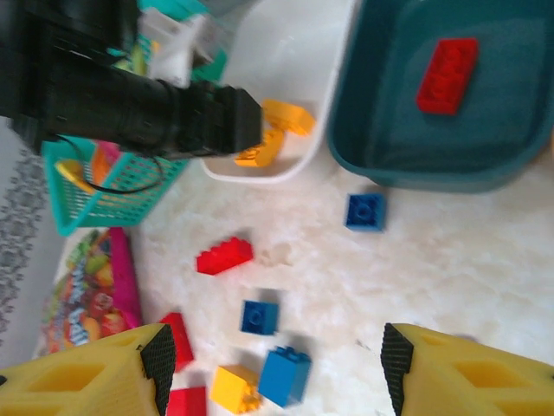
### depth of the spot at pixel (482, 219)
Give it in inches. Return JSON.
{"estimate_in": 10.8}

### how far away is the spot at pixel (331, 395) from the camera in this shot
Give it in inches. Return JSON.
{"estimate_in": 11.8}

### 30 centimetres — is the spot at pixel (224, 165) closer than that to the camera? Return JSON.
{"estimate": false}

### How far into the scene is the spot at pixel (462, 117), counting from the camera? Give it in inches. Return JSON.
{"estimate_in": 12.0}

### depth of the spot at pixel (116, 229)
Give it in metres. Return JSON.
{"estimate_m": 0.524}

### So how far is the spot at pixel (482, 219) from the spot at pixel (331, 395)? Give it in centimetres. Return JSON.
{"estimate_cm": 19.8}

